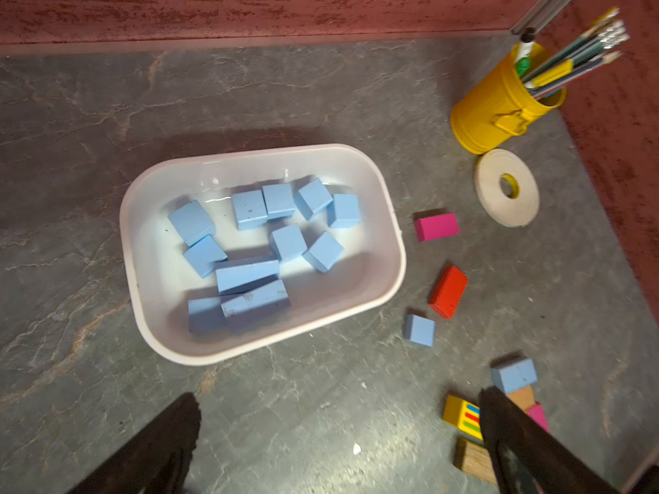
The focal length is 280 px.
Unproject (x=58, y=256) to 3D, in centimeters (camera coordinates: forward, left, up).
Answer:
(26.7, 24.5, -0.7)

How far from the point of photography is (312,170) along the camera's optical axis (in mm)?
322

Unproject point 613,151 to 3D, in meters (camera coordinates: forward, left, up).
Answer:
(0.523, -0.546, 0.172)

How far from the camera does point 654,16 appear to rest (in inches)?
17.08

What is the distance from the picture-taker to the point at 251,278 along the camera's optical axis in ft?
0.955

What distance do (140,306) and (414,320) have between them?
0.902 ft

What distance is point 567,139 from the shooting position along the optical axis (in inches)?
21.03

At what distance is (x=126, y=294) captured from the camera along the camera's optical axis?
276 millimetres

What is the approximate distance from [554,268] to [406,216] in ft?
0.908

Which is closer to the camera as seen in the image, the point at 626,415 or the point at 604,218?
the point at 626,415

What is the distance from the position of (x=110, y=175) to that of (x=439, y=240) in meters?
0.392

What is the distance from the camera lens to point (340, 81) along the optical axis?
402 millimetres

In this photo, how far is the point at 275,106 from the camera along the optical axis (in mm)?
362

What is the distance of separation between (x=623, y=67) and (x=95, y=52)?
0.798m

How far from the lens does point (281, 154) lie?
0.921ft

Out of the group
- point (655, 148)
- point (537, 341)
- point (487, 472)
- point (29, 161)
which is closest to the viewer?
point (29, 161)

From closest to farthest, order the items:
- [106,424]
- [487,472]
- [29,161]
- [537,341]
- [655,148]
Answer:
1. [106,424]
2. [29,161]
3. [487,472]
4. [537,341]
5. [655,148]

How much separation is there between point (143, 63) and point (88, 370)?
30.2 cm

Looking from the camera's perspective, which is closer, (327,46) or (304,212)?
(304,212)

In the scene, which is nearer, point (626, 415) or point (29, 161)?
point (29, 161)

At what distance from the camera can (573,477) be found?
0.060 metres

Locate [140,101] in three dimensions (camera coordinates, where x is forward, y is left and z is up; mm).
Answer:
(316, 205, 148)

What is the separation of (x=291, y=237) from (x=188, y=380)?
159 millimetres
